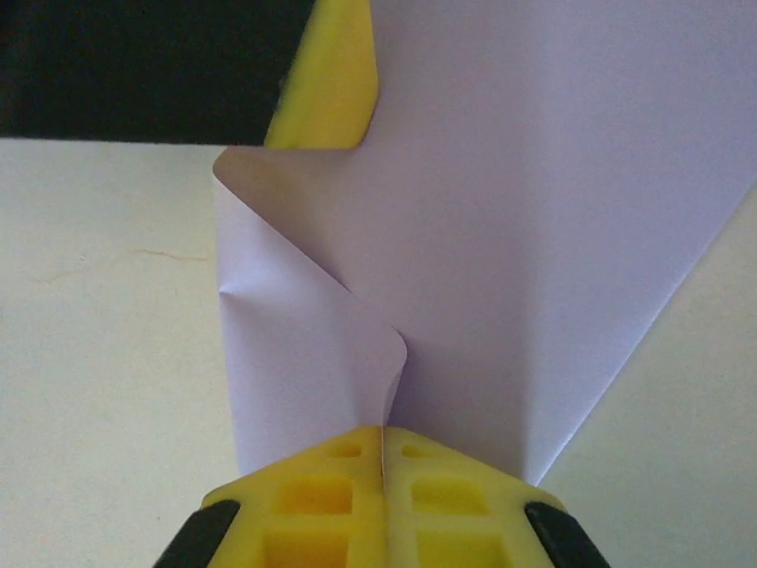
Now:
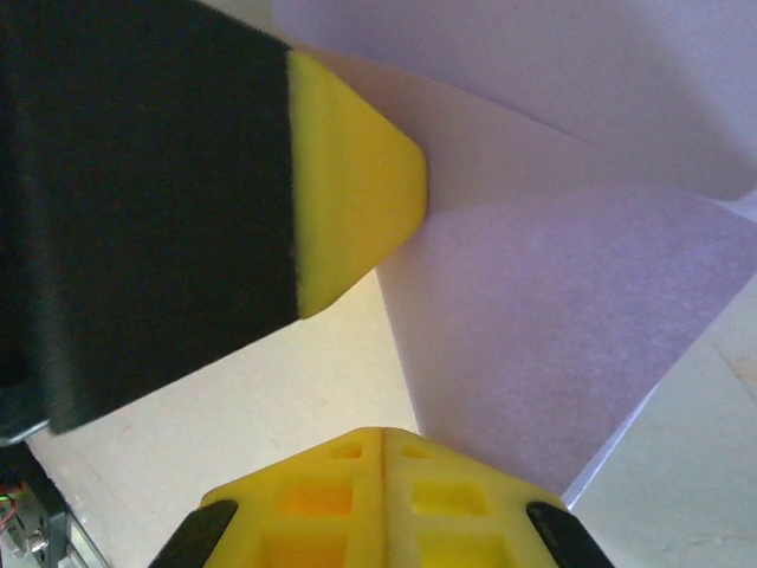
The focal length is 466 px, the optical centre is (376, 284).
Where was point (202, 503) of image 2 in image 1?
on the gripper
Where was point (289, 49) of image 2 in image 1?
moved
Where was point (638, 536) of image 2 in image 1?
out of view
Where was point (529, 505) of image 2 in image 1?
on the gripper
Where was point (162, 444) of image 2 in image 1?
out of view
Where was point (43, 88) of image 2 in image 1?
out of view
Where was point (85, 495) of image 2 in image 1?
out of view
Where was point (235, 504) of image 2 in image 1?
on the gripper
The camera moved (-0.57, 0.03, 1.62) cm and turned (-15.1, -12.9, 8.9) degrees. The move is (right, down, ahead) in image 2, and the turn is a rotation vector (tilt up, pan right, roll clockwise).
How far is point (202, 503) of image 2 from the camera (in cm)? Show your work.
Same point in image 1: it moves with the camera, so can't triangulate
Depth by eye ≈ 6.3 cm
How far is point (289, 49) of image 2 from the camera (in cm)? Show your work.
Same point in image 1: it moved, so can't triangulate
Depth by eye ≈ 6.0 cm
